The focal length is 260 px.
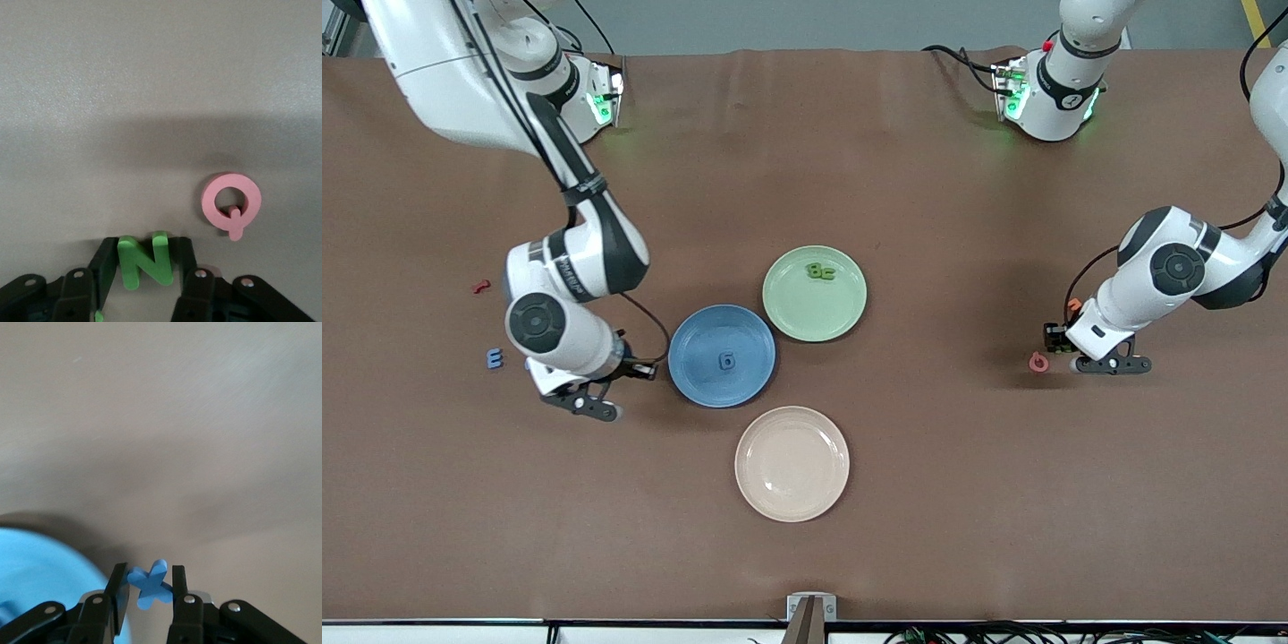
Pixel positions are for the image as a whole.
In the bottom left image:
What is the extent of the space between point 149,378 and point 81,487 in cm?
10.0

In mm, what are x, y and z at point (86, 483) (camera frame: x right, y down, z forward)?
(-60, 0, 210)

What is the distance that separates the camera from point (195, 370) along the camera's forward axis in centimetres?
19.1

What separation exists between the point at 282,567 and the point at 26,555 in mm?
221

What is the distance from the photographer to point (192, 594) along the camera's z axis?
11.8 centimetres

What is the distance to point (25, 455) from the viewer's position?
0.205m

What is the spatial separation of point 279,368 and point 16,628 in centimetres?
22.1

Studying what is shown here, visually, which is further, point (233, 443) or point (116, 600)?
point (233, 443)

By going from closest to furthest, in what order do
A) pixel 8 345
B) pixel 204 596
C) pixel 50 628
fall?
pixel 50 628 < pixel 204 596 < pixel 8 345

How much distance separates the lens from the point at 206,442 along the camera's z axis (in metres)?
0.203

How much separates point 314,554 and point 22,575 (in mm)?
255

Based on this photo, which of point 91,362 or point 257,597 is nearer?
point 91,362

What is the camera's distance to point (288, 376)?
0.629 feet

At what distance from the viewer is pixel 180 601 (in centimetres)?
11.4

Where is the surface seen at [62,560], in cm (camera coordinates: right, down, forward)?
(-8.2, 6.4, 21.6)

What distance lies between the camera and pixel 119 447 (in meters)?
0.204

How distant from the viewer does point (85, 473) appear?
20.8cm
